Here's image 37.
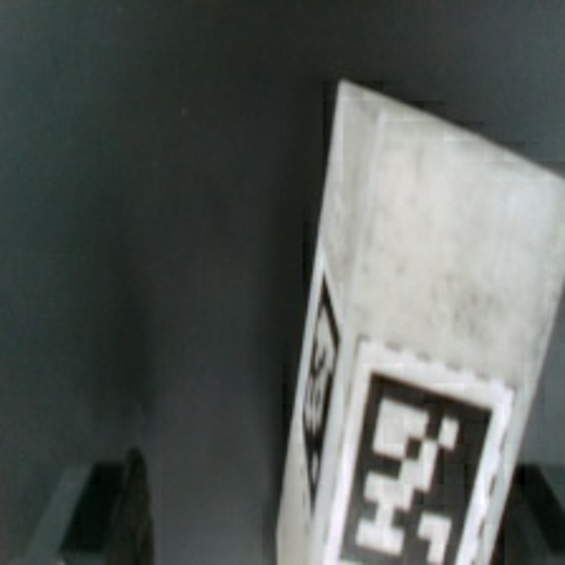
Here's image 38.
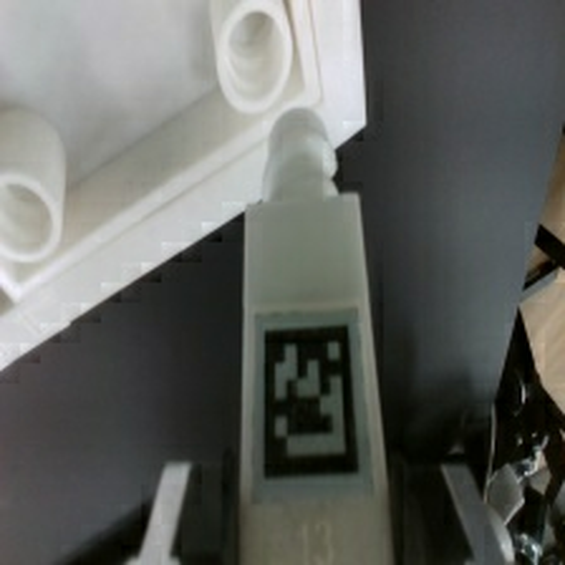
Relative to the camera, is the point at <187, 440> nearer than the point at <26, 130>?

No

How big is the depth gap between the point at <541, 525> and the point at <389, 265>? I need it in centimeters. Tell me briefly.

Just about 19.1 cm.

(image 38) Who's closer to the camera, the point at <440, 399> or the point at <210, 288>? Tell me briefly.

Closer: the point at <210, 288>

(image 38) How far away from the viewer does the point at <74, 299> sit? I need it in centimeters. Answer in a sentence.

It's roughly 21.0 cm from the lens.

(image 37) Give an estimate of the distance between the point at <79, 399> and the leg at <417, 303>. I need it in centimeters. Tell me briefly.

Roughly 7.4 cm in a straight line.

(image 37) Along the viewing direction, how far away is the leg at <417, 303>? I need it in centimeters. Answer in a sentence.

I'd say 6.0 cm.

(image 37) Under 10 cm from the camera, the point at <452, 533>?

Yes

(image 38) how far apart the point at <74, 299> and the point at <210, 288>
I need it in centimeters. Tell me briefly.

Best guess: 9.1 cm.

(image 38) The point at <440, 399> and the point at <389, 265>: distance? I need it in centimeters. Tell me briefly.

Roughly 19.7 cm in a straight line.

